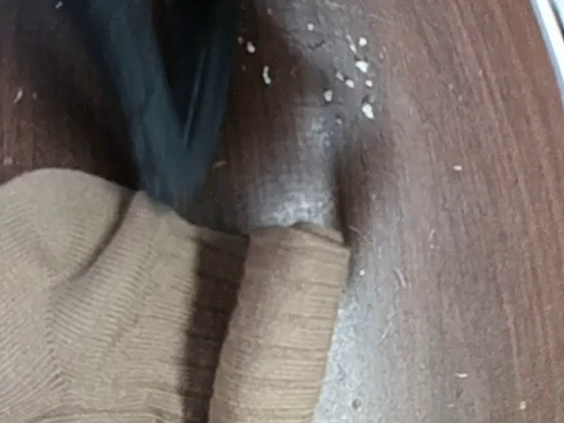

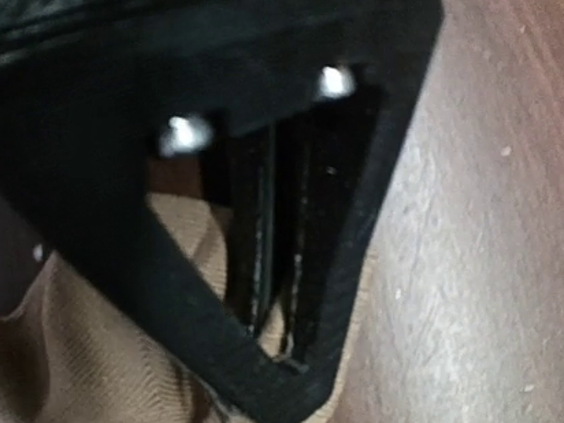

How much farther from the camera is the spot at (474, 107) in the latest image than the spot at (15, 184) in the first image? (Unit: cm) 2.5
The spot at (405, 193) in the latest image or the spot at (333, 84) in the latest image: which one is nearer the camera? spot at (333, 84) in the latest image
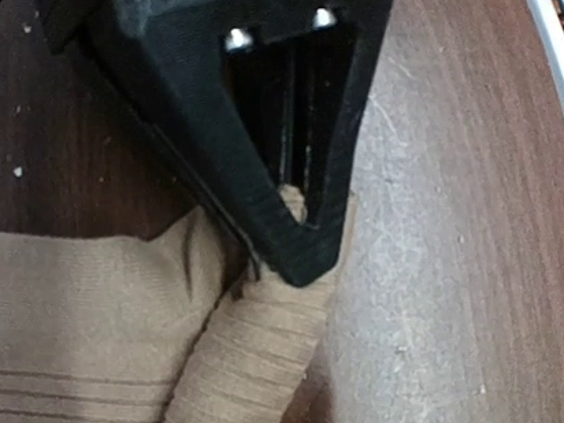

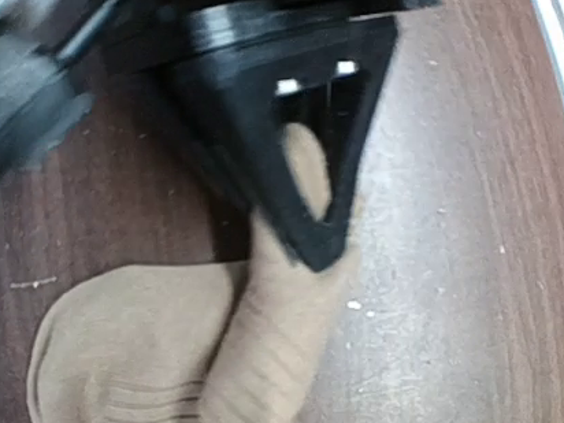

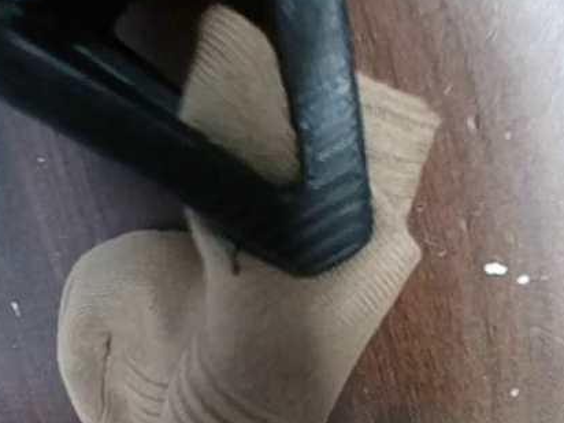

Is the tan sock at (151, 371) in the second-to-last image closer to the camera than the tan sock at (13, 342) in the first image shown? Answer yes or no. no
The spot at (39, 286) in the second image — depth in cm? 10.0
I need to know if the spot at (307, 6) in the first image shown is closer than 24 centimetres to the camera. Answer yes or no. yes
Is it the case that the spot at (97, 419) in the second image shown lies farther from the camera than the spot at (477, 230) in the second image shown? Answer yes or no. no
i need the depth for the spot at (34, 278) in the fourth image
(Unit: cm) 14.8
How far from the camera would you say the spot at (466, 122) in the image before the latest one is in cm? 18.5
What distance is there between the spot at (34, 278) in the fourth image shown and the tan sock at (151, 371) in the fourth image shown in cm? 5.4
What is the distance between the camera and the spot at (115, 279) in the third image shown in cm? 12.3
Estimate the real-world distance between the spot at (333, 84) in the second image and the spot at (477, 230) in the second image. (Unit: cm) 7.8
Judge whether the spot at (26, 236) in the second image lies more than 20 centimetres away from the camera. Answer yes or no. no
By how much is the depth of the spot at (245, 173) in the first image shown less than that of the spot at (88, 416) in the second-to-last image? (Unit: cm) 2.7
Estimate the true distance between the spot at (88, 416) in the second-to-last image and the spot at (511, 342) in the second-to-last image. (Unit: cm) 16.9
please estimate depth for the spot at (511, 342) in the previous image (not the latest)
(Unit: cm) 17.4
